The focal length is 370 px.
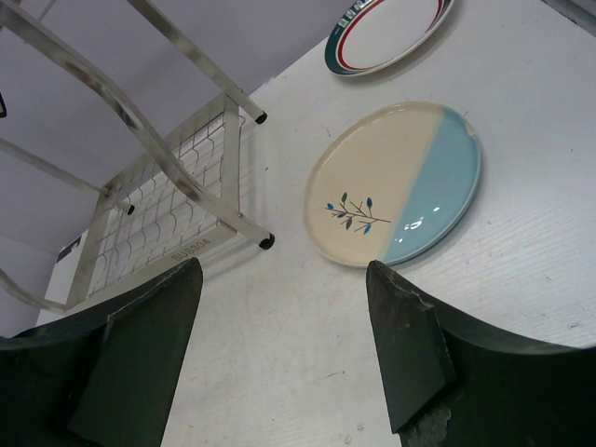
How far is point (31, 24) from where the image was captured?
0.298 m

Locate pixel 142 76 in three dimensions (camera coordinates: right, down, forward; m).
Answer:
(-0.290, -0.283, 0.672)

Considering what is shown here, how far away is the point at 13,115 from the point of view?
682mm

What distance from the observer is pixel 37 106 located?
67.6 centimetres

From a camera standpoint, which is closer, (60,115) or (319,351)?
(319,351)

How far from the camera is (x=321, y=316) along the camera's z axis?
381 millimetres

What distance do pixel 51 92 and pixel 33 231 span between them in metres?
0.430

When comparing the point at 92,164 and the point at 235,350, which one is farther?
the point at 92,164

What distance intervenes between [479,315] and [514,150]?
0.158 m

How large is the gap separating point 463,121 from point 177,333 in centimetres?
34.9

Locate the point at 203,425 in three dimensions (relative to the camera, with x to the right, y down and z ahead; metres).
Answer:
(-0.108, 0.222, 0.410)

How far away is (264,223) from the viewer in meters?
0.506

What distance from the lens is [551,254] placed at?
278 mm

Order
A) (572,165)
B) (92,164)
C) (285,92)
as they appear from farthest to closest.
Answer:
(92,164) > (285,92) > (572,165)

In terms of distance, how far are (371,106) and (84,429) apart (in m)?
0.477

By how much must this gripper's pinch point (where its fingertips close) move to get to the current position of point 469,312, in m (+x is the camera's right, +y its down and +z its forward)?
(0.146, 0.051, 0.146)

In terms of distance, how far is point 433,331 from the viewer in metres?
0.079

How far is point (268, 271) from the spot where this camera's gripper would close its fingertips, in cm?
31.2

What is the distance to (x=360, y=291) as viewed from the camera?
0.366m

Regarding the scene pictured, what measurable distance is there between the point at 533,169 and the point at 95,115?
737 millimetres

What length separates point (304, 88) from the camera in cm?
59.8

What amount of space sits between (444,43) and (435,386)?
0.483 meters

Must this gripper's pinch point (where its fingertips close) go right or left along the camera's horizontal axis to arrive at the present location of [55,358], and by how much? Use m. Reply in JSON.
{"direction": "left", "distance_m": 0.035}

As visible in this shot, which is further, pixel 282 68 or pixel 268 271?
pixel 282 68

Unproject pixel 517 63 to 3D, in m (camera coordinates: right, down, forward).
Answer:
(0.226, -0.171, 0.373)

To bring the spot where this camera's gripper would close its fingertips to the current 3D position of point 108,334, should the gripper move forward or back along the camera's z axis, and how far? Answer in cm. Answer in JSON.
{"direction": "back", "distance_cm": 7.2}

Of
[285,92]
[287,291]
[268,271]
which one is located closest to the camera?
[287,291]
